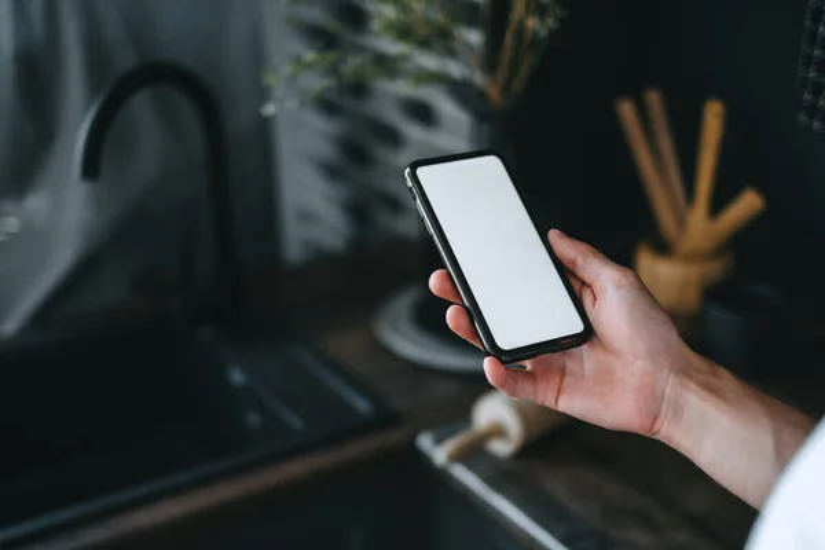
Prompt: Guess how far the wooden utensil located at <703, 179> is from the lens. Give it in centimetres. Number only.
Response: 176

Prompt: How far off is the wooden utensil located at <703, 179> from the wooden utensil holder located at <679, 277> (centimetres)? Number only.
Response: 12

